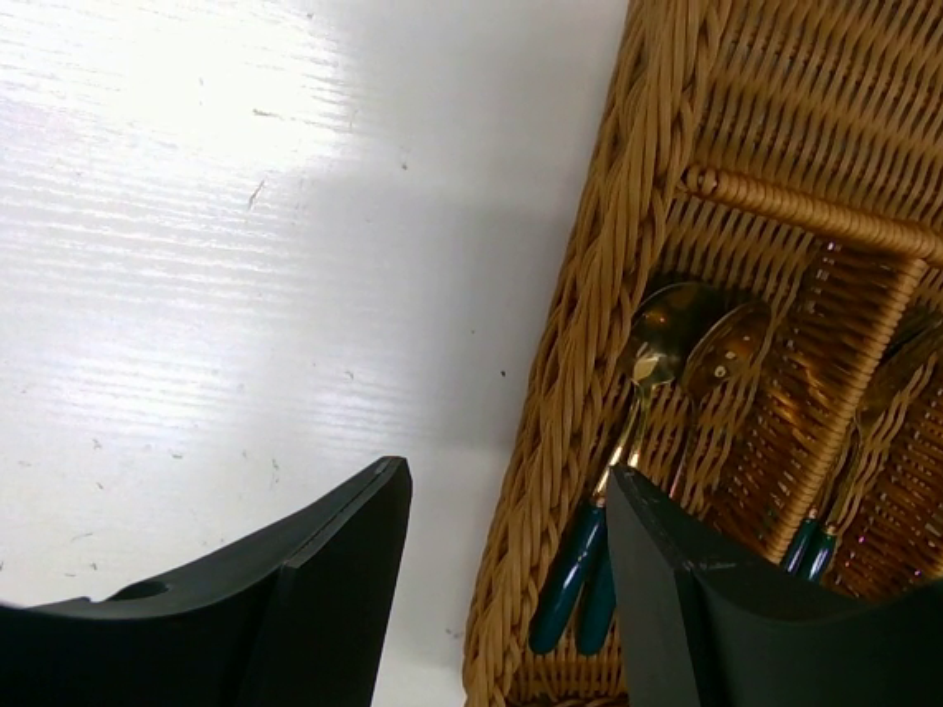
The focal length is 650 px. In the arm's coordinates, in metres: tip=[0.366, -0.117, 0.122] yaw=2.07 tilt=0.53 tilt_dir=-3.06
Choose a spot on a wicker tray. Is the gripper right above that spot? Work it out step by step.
Wicker tray: at (772, 131)
Spot straight below the gripper: (449, 336)
Gap right in the picture ~ 0.117 m
Gap up in the picture ~ 0.074 m
Picture right, in the arm's axes = (cos(yaw), sin(yaw)) = (cos(2.07), sin(2.07)) = (-0.479, 0.878)
Picture up, in the arm's axes = (-sin(yaw), cos(yaw)) = (-0.878, -0.479)
Move = gap right * picture right + gap up * picture up = 0.117 * (-0.479, 0.878) + 0.074 * (-0.878, -0.479) = (-0.121, 0.067) m
New position = tip + move = (0.366, -0.117) + (-0.121, 0.067) = (0.245, -0.050) m
Distance to move = sqrt((-0.121)**2 + 0.067**2) = 0.138 m
Lined up (within 0.02 m)? 0.138 >= 0.02, so no
